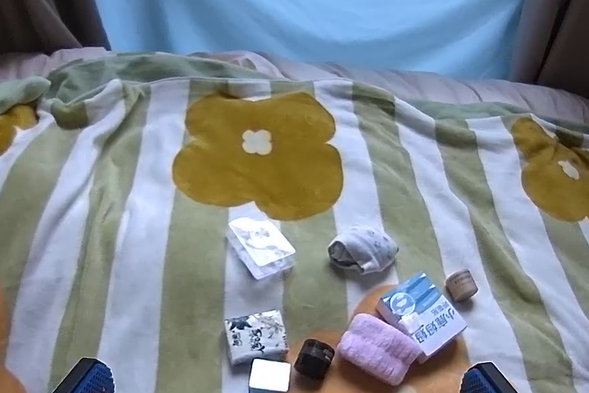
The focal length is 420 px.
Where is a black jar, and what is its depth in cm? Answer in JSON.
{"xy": [312, 358], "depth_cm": 43.8}
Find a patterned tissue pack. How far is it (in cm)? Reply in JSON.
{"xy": [255, 336], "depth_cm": 46.5}
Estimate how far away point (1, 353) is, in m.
0.410
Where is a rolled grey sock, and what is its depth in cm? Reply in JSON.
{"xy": [361, 250], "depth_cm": 50.1}
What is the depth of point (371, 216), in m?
0.580
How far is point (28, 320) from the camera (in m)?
0.442
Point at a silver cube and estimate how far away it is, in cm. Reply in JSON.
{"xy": [269, 383], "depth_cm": 41.7}
